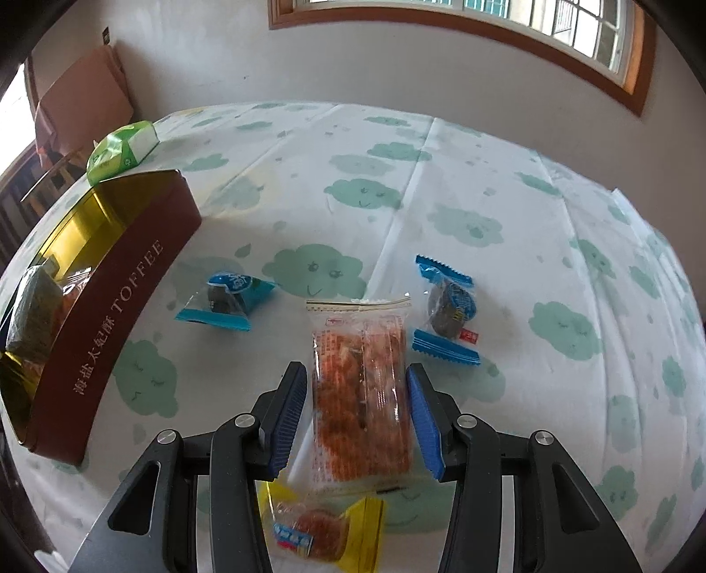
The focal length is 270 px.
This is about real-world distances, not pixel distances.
dist the spot at pixel <303, 294> to the spot at pixel <281, 342> ... 3.3 centimeters.
the spot at pixel <507, 344> camera distance ... 14.1 centimeters.
the spot at pixel <460, 83> → the spot at pixel <507, 344> length ... 102.1 centimeters.
the spot at pixel <281, 342> camera depth ... 14.2 centimeters.
the spot at pixel <303, 294> distance to camera ... 16.0 centimeters.
depth at the spot at pixel <240, 258> ... 17.7 centimeters.
viewer distance to the spot at pixel <460, 83> ... 69.5 centimeters.
